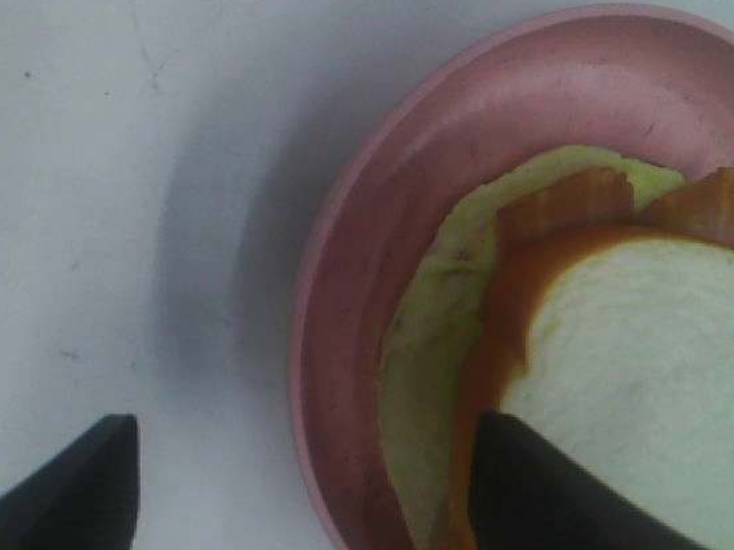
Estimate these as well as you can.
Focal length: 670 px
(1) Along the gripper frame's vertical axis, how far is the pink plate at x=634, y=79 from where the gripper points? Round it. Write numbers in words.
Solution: Six centimetres up.
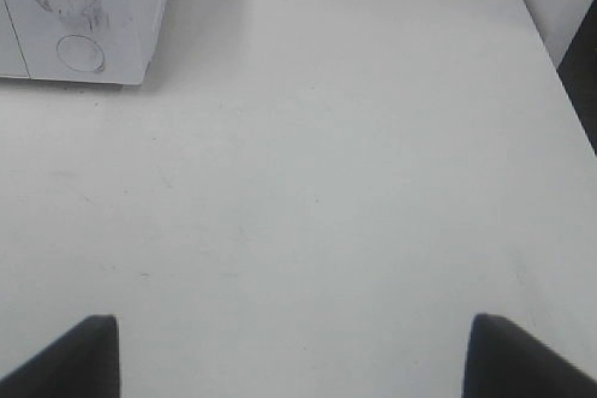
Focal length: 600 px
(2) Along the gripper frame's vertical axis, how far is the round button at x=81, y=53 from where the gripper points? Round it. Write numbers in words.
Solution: One centimetre up.
